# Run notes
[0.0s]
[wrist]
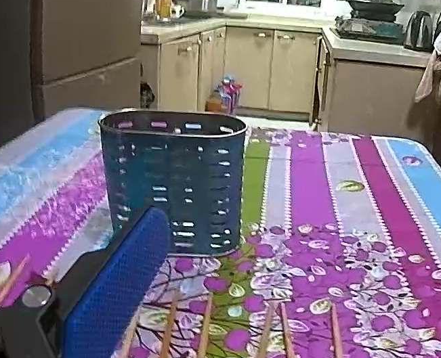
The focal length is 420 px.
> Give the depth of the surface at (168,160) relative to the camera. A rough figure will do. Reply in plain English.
Estimated at 41 centimeters.
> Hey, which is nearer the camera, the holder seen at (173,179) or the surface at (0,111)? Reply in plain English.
I'd say the holder seen at (173,179).
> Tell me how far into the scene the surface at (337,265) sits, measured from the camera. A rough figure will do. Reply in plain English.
Somewhere near 44 centimeters.
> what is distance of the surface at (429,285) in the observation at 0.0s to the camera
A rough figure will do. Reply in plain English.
Estimated at 39 centimeters.
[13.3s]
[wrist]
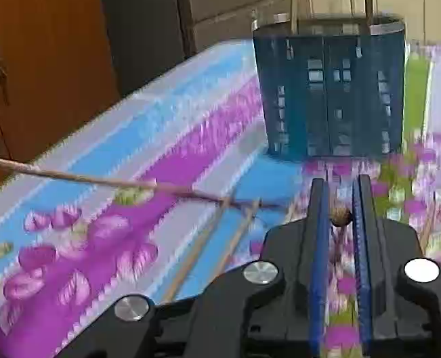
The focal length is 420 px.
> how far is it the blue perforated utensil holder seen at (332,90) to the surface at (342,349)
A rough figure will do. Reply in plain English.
Straight line: 24 centimeters.
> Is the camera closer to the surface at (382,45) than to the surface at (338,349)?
No.
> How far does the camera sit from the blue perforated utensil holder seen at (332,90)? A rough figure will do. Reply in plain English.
About 38 centimeters from the camera.
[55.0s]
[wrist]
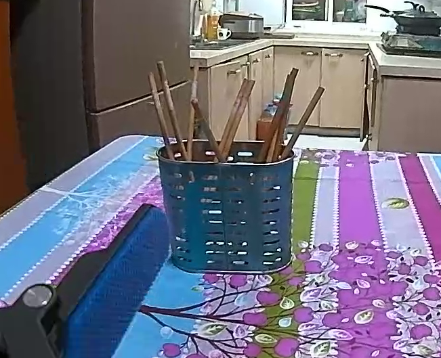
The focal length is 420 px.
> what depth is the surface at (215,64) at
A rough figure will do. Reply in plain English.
I'd estimate 203 centimeters.
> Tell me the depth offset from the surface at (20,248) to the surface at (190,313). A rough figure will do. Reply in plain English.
Just about -11 centimeters.
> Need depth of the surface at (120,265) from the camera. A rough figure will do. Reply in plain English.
11 centimeters from the camera.
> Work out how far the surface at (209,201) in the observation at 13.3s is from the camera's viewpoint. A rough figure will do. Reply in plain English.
Roughly 41 centimeters.
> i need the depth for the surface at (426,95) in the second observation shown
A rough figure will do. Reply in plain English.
Around 52 centimeters.
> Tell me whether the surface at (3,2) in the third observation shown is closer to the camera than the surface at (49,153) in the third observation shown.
Yes.
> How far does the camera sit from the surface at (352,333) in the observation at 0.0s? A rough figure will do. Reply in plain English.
34 centimeters from the camera.
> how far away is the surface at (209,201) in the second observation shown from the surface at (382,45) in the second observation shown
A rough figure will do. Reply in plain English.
22 centimeters
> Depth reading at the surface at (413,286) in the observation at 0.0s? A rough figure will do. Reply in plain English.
Roughly 39 centimeters.
